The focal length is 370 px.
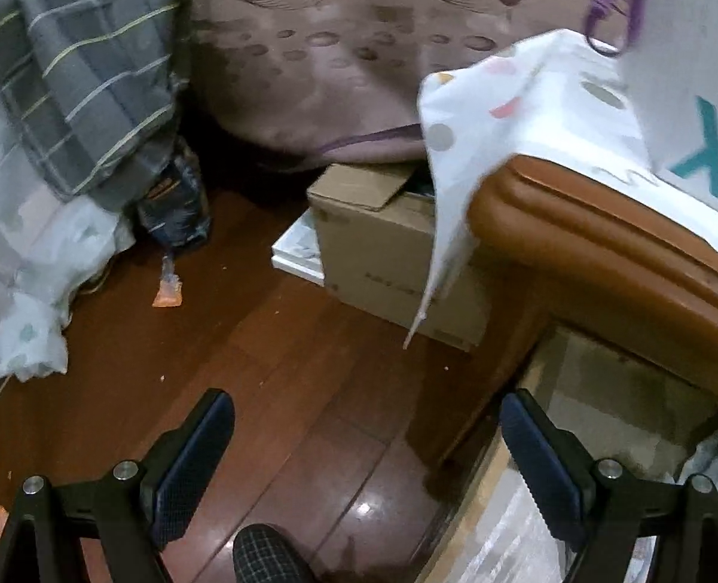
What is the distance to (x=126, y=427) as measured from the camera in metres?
0.530

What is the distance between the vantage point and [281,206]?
2.838 ft

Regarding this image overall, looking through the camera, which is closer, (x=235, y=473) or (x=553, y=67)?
(x=553, y=67)

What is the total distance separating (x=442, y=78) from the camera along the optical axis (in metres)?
0.366

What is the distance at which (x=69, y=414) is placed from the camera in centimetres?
53.9

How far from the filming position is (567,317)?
0.549 feet

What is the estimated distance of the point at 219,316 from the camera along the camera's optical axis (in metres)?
0.674

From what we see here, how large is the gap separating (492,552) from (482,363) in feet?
0.486

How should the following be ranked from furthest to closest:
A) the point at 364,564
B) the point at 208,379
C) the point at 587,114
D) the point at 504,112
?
the point at 208,379 → the point at 364,564 → the point at 504,112 → the point at 587,114

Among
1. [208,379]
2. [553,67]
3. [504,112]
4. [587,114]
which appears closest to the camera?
[587,114]

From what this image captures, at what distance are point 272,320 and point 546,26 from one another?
64.1 centimetres

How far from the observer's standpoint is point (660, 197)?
101 millimetres

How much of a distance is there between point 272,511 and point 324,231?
1.395ft

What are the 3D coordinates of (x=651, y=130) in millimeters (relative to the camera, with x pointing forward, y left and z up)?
(122, -140, 78)

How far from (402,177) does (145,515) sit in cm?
51.9

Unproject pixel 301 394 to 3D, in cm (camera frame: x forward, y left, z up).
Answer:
(57.2, 9.4, -16.5)

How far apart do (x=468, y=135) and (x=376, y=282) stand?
28.3 cm

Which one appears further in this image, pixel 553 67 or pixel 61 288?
pixel 61 288

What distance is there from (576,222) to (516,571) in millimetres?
253

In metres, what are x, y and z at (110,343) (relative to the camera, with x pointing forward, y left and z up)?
(0.642, 0.522, -0.109)

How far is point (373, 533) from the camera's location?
1.423 feet

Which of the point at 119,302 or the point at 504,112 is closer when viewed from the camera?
the point at 504,112

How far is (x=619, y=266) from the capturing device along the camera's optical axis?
0.101 meters
